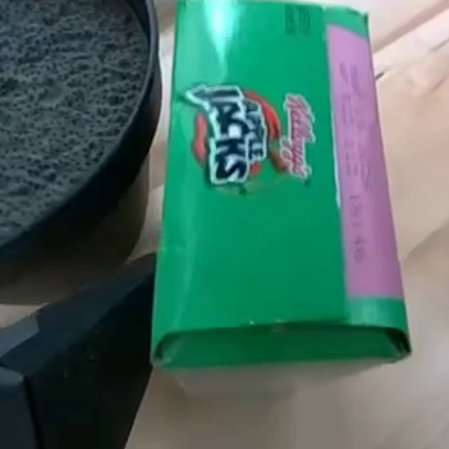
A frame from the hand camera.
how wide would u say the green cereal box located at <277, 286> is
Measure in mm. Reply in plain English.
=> A grasp on the green cereal box located at <277, 286> requires a jaw opening of about 37 mm.
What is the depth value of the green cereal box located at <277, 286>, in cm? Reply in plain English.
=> Seen from the camera, the green cereal box located at <277, 286> lies at a depth of 7.3 cm.
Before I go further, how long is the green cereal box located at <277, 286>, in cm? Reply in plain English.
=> The longest side of the green cereal box located at <277, 286> is approximately 6.6 cm.
